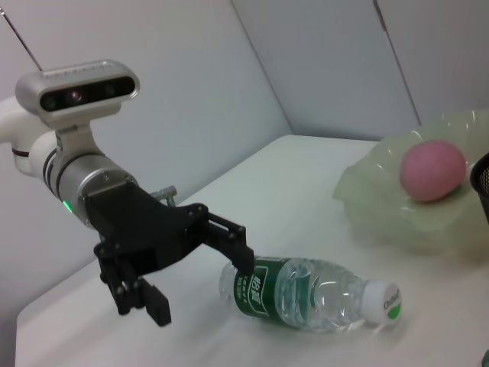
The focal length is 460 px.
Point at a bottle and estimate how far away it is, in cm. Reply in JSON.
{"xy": [313, 293], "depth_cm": 38.4}
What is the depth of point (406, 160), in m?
0.490
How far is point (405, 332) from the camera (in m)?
0.367
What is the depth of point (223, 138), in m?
0.925
